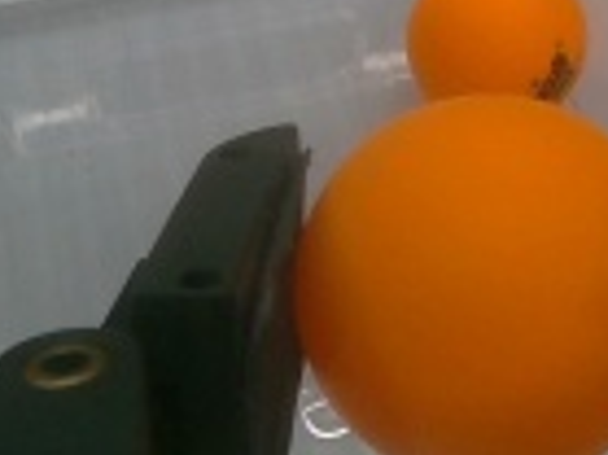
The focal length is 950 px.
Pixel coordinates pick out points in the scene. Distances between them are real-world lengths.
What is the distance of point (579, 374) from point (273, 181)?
0.113 ft

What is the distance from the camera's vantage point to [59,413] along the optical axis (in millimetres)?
68

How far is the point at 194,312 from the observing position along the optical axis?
2.98 inches

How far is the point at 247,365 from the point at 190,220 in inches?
0.69

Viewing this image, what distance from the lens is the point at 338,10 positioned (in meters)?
0.248

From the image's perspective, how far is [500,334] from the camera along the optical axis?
8.0 centimetres

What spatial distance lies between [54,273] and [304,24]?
89mm

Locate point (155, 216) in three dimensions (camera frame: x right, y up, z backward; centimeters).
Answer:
(-3.3, 0.3, -22.1)

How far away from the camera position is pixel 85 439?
0.217 feet

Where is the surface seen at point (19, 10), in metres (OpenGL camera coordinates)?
(-0.074, 0.057, -0.251)

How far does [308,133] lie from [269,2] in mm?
43

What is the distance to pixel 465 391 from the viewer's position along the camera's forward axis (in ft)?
0.264

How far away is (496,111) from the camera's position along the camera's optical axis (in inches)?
3.44

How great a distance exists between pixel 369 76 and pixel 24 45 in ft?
0.290

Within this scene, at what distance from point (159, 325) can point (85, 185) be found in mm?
156

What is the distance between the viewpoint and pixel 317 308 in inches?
3.60

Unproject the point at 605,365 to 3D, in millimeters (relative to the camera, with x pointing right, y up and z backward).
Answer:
(26, -12, -80)

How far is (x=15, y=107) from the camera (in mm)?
238
